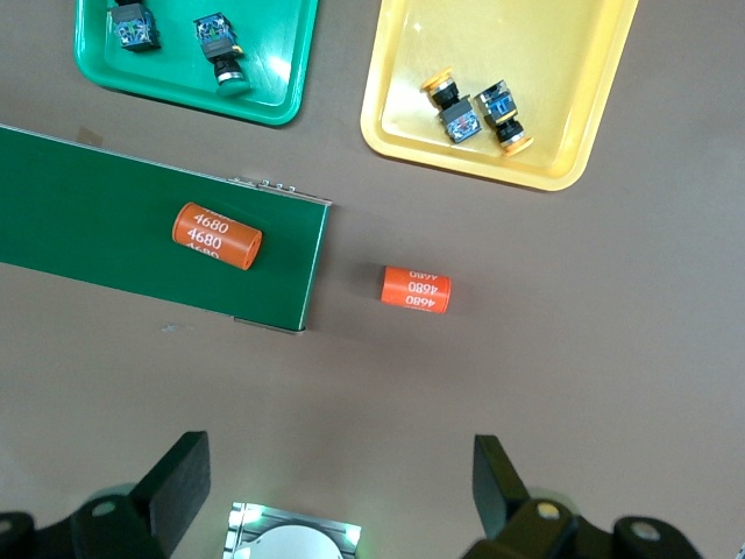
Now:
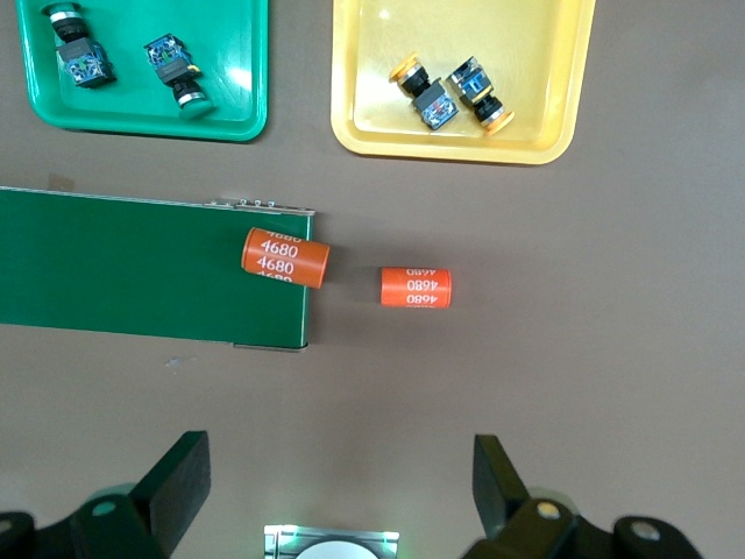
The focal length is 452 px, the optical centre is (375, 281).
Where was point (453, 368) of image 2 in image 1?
[439, 373]
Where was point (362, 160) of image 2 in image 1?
[383, 161]
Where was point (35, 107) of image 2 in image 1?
[78, 61]
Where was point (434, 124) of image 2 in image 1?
[457, 137]
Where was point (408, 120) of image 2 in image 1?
[432, 130]
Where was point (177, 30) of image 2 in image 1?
[227, 11]
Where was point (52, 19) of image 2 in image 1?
out of view
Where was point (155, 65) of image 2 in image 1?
[201, 40]
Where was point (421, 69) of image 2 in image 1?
[453, 84]
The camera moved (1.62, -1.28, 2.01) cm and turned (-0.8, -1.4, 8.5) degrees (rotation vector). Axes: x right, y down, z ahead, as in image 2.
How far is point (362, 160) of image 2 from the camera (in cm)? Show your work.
Match in image 1: (383, 161)
Lens distortion: small
With the camera's turn undone = (383, 161) rotated by (0.8, 1.4, -8.5) degrees = (376, 154)
Parallax in x = 376 - 362 = 14 px
Pixels from centre = 376 - 375 = 1 px
Depth = (focal length * move right - pixels from centre * move ahead) / parallax = (452 * 1.62 - 1 * 2.01) / 14 = (732.24 - 2.01) / 14 = 730.23 / 14 = 52.2 cm
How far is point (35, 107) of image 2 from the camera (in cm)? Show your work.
Match in image 1: (78, 61)
Lens distortion: small
With the camera's turn undone = (78, 61) rotated by (0.8, 1.4, -8.5) degrees = (63, 102)
Parallax in x = 63 - 35 = 28 px
Pixels from centre = 63 - 375 = -312 px
Depth = (focal length * move right - pixels from centre * move ahead) / parallax = (452 * 1.62 - (-312) * 2.01) / 28 = (732.24 - (-627.12)) / 28 = 1359.36 / 28 = 48.5 cm
